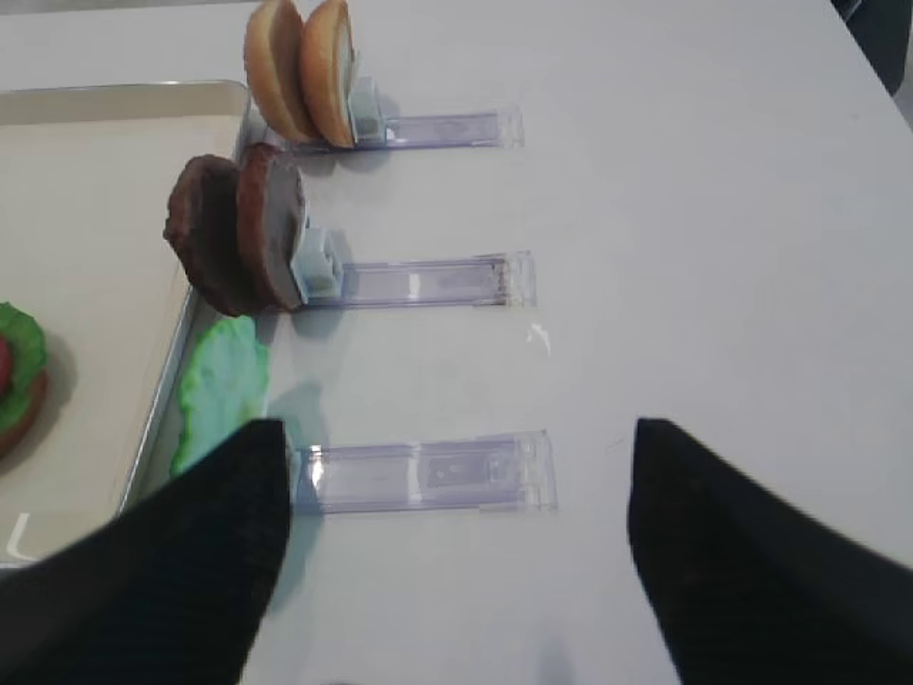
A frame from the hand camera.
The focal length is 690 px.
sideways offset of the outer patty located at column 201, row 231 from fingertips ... 13.0 centimeters left
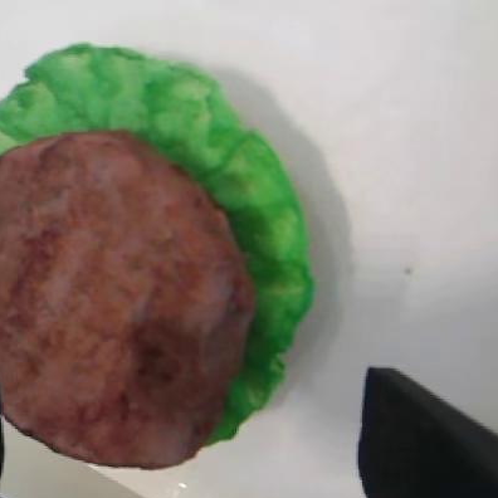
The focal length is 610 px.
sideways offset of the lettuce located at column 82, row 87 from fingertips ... 2.7 centimeters left
